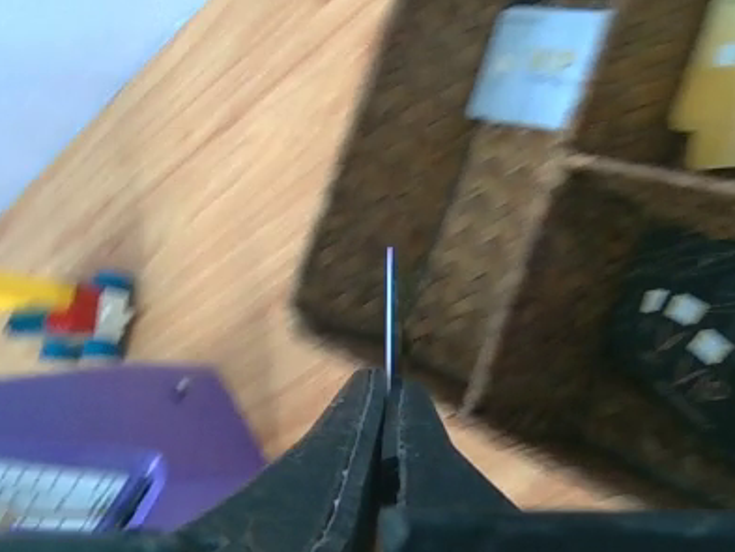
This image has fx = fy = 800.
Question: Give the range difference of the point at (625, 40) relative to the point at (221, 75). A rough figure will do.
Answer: roughly -30 cm

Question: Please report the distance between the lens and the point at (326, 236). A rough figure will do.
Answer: roughly 35 cm

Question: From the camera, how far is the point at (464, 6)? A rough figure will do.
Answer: roughly 37 cm

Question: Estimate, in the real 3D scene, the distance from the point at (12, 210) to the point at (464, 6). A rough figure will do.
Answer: roughly 56 cm

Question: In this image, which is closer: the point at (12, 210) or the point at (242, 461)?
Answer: the point at (242, 461)

